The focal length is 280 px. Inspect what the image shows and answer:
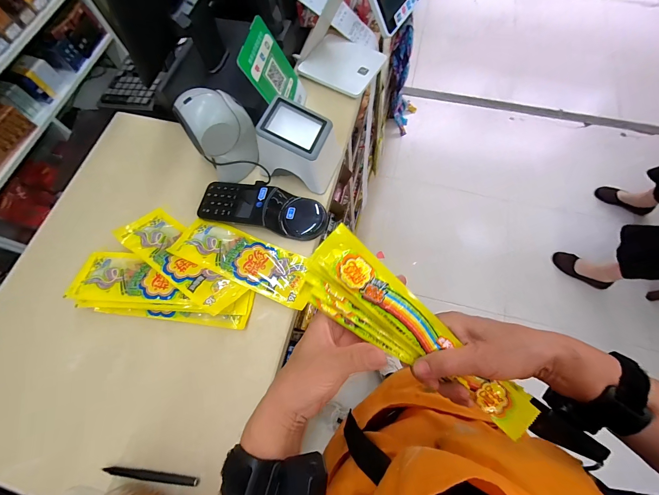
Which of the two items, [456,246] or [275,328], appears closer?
[275,328]

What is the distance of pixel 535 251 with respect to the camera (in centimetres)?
135.5

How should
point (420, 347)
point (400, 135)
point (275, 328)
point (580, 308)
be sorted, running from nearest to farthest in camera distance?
point (420, 347) → point (275, 328) → point (580, 308) → point (400, 135)

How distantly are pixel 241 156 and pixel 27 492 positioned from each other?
1.835 ft

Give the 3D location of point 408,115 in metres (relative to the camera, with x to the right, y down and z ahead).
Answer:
(0.465, -0.771, 1.646)

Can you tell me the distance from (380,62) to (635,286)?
4.814 feet

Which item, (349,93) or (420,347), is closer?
(420,347)

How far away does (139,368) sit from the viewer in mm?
431

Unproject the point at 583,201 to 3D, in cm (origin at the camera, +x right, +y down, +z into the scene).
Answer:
(135.4, -24.7, 149.9)

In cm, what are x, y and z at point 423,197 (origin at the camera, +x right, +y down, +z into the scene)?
(52.2, -27.6, 155.8)

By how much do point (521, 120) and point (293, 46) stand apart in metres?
1.605

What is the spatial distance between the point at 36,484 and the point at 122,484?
0.119 m

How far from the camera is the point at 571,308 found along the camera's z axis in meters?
1.309

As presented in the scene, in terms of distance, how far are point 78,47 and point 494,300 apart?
2.149m

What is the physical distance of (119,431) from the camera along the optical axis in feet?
1.289

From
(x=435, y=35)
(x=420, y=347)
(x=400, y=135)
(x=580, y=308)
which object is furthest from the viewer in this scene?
(x=435, y=35)

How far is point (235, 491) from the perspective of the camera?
22.8 cm

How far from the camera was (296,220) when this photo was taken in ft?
1.591

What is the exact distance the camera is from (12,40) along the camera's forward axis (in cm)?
91.9

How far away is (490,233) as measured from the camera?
4.778ft

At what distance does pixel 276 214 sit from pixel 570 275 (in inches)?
56.88

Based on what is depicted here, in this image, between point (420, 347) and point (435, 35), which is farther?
point (435, 35)

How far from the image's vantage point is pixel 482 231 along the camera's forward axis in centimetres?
146.8
